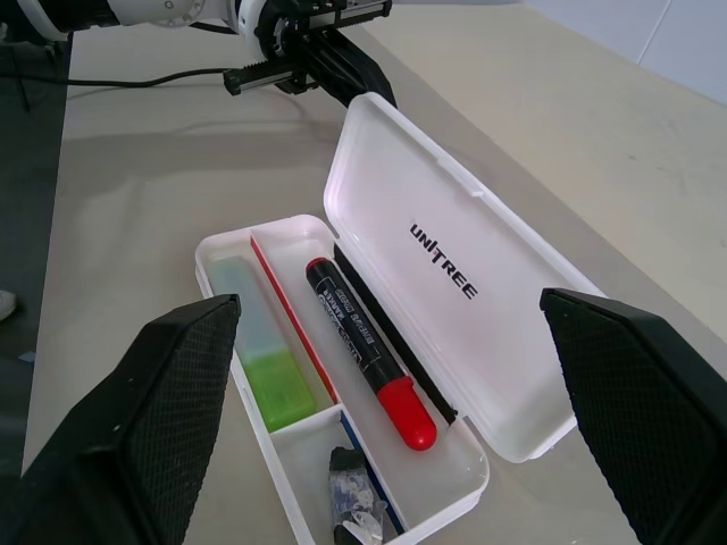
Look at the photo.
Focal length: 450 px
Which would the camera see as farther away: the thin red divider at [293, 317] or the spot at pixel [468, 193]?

The thin red divider at [293, 317]

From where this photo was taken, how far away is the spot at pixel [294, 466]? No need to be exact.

Around 8in

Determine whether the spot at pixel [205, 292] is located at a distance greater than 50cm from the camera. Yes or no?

No

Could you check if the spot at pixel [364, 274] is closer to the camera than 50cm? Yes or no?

Yes

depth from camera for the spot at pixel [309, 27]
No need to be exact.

Around 11in

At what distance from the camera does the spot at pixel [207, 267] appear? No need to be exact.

Around 11in

